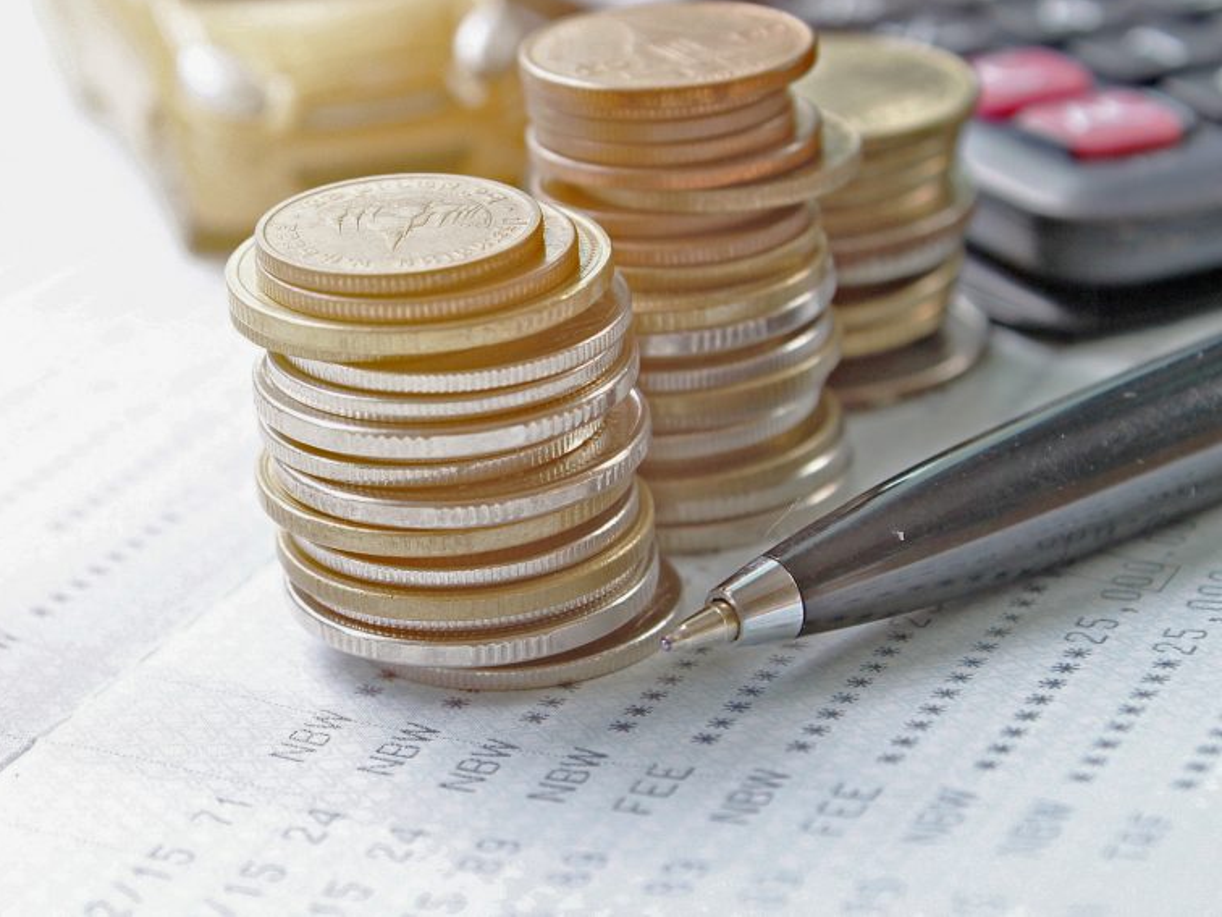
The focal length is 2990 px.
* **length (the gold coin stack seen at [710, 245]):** 4.0 cm
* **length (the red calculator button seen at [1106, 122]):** 1.4 cm
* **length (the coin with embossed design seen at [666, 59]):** 2.2 cm
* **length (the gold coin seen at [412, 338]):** 2.5 cm
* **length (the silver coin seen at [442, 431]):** 2.4 cm
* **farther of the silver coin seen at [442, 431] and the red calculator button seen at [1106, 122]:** the red calculator button
